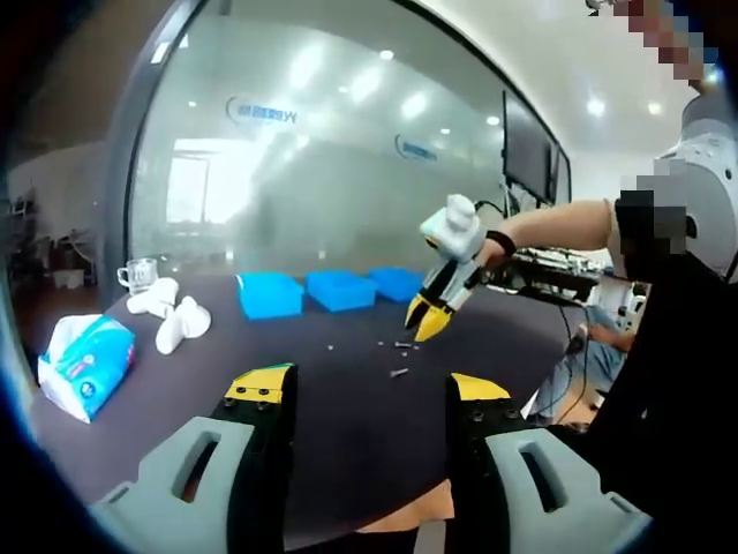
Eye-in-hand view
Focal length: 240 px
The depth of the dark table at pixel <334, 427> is 18.1 centimetres.
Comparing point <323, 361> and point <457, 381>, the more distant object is point <323, 361>.
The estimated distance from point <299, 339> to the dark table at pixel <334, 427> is 18.5 centimetres.
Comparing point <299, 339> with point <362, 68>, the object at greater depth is point <362, 68>.
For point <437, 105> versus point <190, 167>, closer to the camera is point <190, 167>.
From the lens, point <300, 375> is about 25.5 centimetres away.
